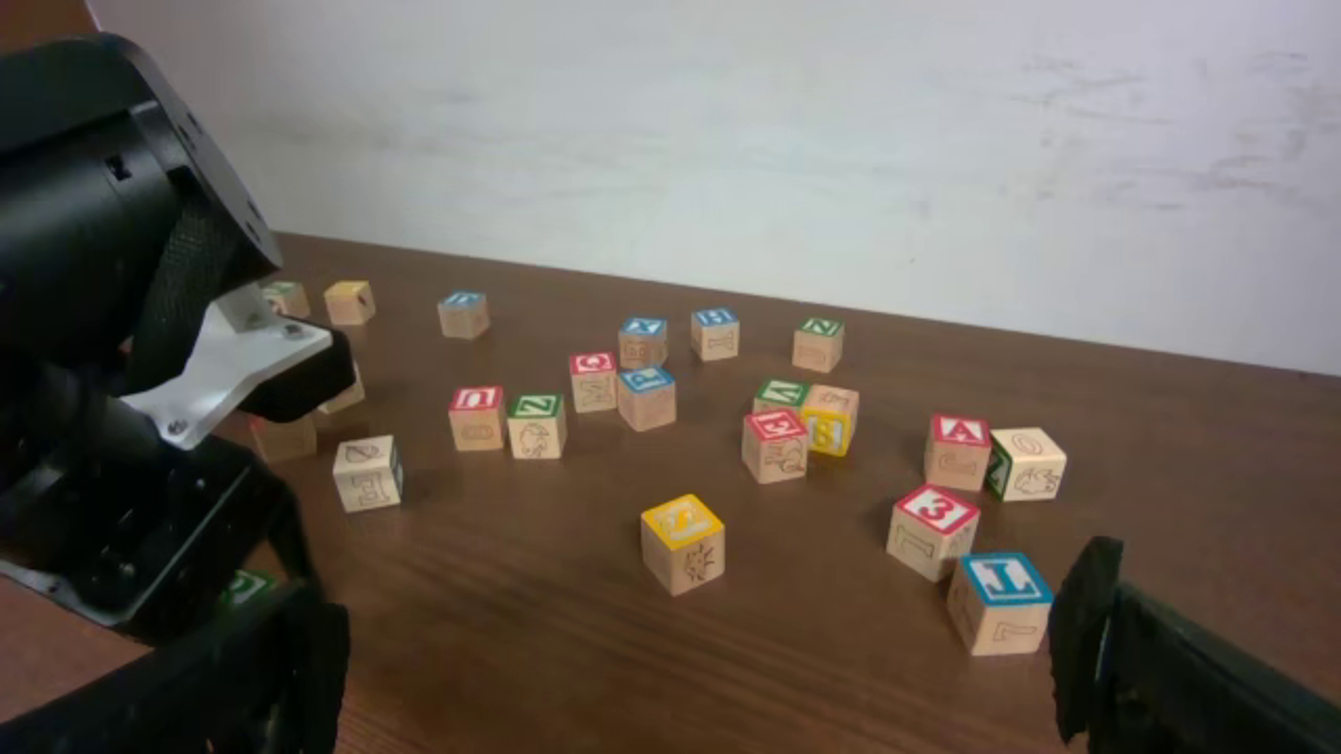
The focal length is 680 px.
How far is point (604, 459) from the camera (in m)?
0.428
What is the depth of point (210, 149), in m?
0.196
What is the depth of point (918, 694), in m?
0.277
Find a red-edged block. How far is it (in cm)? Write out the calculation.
Location: (933, 524)
Opposite edges: (913, 568), (949, 495)
Size in the image = sqrt((949 - 913)^2 + (568 - 495)^2) = 81 px
Real size: about 4.0 cm
Depth = focal length * real size / size in the image = 680 * 4.0 / 81 = 33.6 cm
